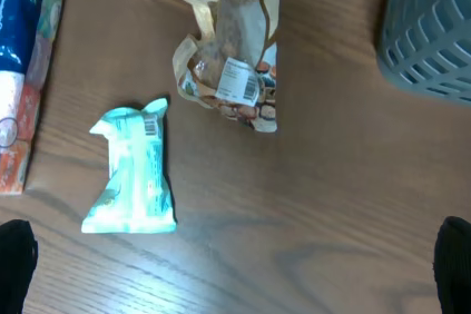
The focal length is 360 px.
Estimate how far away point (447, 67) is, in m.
0.282
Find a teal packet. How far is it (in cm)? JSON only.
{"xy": [133, 209], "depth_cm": 33.1}
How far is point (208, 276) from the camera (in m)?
0.353
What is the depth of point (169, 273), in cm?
35.4
